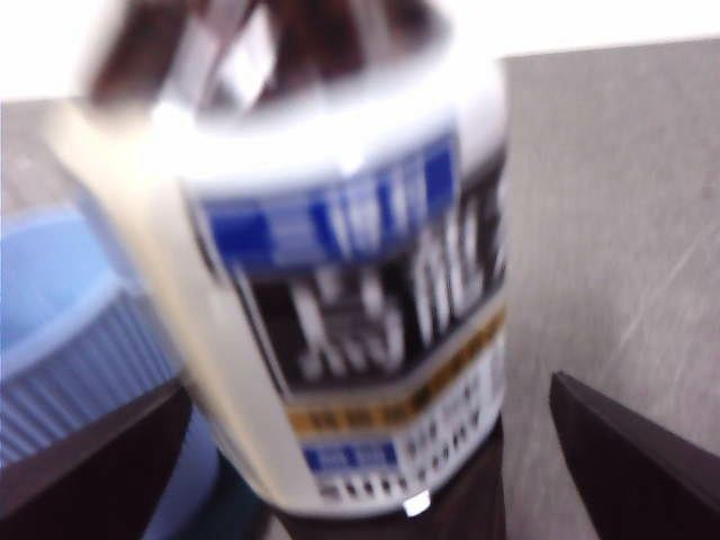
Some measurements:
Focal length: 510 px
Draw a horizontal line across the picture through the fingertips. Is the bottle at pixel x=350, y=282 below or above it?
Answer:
In the picture, the bottle at pixel x=350, y=282 is above the fingertips.
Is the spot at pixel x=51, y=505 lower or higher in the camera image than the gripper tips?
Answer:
In the camera image, the spot at pixel x=51, y=505 appears lower than the gripper tips.
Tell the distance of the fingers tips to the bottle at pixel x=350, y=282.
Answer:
56 mm in a straight line.
